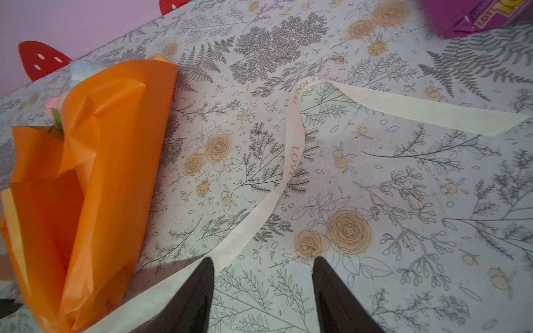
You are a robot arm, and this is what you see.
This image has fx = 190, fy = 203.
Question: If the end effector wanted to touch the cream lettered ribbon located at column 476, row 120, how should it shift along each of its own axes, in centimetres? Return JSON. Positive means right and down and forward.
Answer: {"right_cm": 20.7, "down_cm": -4.0, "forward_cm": 11.3}

